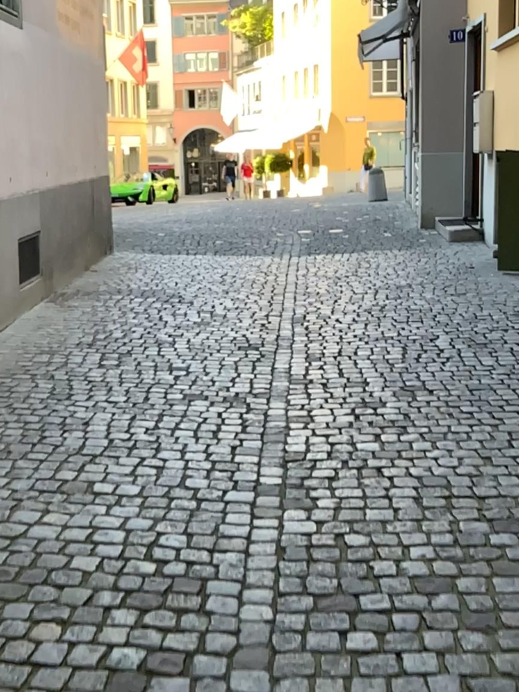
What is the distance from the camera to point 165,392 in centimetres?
488

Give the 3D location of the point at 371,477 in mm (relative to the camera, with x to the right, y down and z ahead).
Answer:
(418, 487, 3692)

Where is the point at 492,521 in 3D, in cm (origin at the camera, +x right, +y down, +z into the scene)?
(75, 56, 323)

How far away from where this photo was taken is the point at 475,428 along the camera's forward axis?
4.19 meters

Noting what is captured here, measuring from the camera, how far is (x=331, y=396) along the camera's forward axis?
15.6ft

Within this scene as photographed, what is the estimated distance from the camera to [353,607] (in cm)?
271

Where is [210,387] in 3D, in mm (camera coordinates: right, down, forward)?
(-253, 212, 4955)

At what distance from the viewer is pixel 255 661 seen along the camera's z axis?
2.45 m

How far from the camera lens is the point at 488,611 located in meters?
2.66

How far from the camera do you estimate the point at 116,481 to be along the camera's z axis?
12.0 feet

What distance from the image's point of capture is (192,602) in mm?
2743

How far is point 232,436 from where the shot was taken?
419cm
